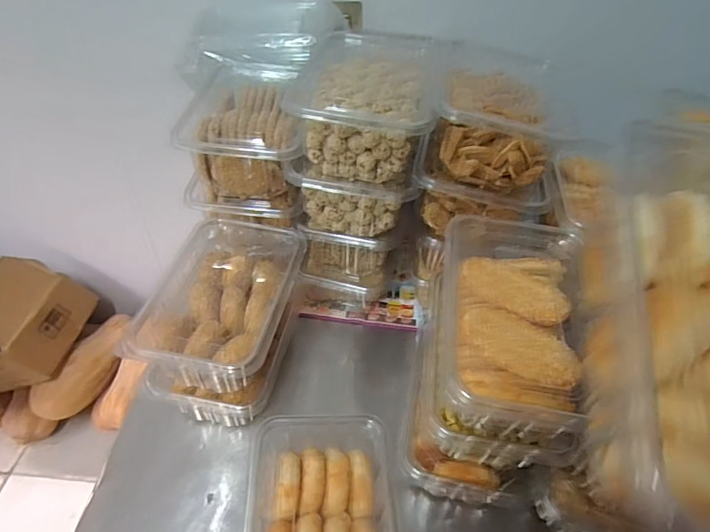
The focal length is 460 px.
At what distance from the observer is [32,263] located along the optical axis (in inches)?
46.89

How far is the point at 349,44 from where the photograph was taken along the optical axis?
1.912ft

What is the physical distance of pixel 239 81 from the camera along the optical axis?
65.1cm

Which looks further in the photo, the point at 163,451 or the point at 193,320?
the point at 163,451

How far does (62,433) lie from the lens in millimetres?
1319

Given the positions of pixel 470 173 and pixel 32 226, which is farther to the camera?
pixel 32 226

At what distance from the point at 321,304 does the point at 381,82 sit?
12.98 inches

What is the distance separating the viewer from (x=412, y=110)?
52.1 cm

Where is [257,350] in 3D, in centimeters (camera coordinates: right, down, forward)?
(-9.9, 8.6, 46.7)

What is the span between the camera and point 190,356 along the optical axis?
0.47m

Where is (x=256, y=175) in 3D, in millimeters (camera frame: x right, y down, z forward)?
(-122, -113, 568)

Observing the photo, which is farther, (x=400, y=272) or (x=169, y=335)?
(x=400, y=272)

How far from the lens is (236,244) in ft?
1.96

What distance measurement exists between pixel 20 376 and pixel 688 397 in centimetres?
133.5

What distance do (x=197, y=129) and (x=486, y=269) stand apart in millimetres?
381

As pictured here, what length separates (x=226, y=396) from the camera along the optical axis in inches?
20.62

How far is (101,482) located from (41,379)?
81.2 cm

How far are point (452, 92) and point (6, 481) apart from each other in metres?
1.48

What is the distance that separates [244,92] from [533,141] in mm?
398

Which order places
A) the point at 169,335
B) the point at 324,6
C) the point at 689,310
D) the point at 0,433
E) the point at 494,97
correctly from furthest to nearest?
the point at 0,433 → the point at 324,6 → the point at 494,97 → the point at 169,335 → the point at 689,310

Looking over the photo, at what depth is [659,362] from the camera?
20.9cm

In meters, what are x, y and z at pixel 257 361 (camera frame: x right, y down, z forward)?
(-0.099, 0.097, 0.466)

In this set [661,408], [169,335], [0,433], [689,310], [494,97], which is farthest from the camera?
[0,433]
